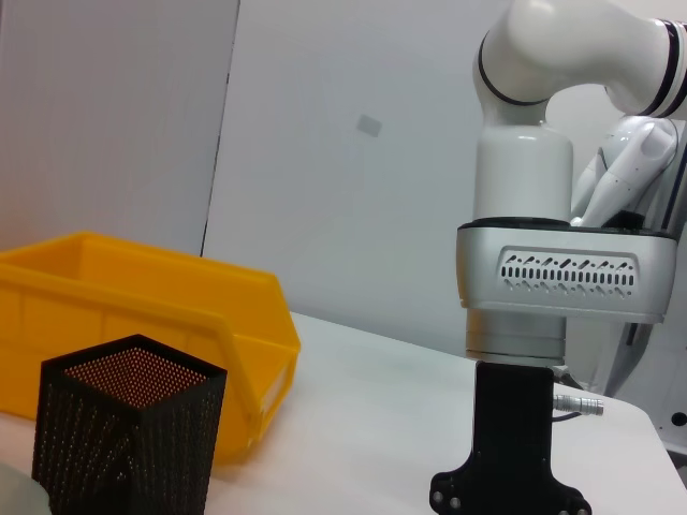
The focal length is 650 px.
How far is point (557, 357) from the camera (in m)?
0.38
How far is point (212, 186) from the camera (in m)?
0.88
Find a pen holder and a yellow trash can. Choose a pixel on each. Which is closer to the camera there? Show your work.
Pen holder: pixel (128, 439), depth ~ 32.3 cm
Yellow trash can: pixel (139, 323), depth ~ 45.1 cm
Depths: 32.3 < 45.1
Answer: pen holder
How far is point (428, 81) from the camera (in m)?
0.81
